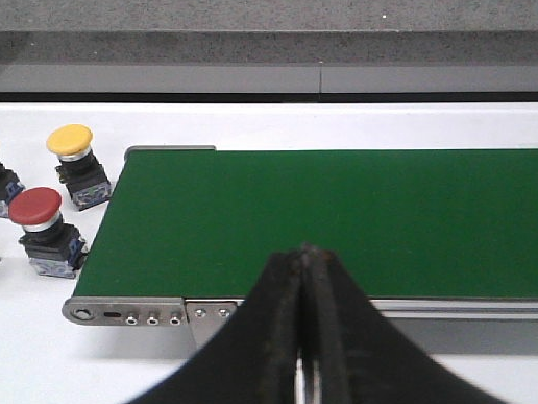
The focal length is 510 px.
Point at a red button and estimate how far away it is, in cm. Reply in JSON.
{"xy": [33, 206], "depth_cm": 39.0}
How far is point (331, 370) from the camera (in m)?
0.073
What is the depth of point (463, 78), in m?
0.596
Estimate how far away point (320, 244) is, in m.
0.369
